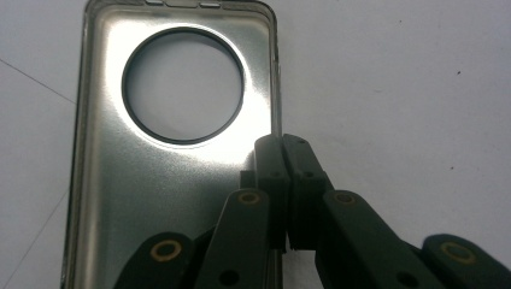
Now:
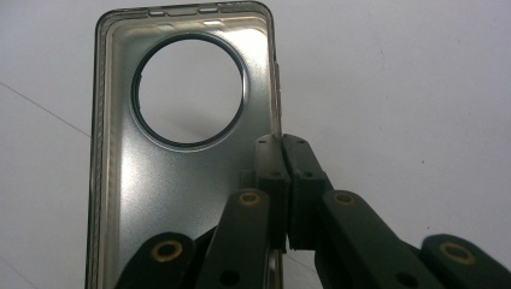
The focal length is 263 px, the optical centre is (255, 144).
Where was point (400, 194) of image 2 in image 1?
[416, 117]
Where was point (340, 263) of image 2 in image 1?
on the gripper
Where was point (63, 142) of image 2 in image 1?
out of view
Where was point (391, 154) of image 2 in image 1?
[409, 57]
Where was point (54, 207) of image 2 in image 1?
out of view
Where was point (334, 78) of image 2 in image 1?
out of view
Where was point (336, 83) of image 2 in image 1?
out of view
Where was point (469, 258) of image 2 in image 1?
on the gripper
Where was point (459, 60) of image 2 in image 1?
out of view
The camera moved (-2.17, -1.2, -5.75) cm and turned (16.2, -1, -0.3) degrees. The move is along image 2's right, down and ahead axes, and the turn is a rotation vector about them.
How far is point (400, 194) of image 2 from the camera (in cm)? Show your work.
In image 1: (416, 117)
Lens distortion: small
Without the rotation = (416, 117) rotated by (-16.2, 1, 0.3) degrees = (424, 193)
Parallax in x = 424 − 400 = 24 px
Pixels from centre = 424 − 255 = 169 px
Depth = (focal length × move right − pixels from centre × move ahead) ÷ parallax = (263 × (-2.17) − 169 × (-5.75)) ÷ 24 = (-570.71 − (-971.75)) ÷ 24 = 401.04 ÷ 24 = 16.7 cm
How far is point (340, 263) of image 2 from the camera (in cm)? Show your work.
In image 1: it moves with the camera, so can't triangulate
Depth by eye ≈ 6.0 cm
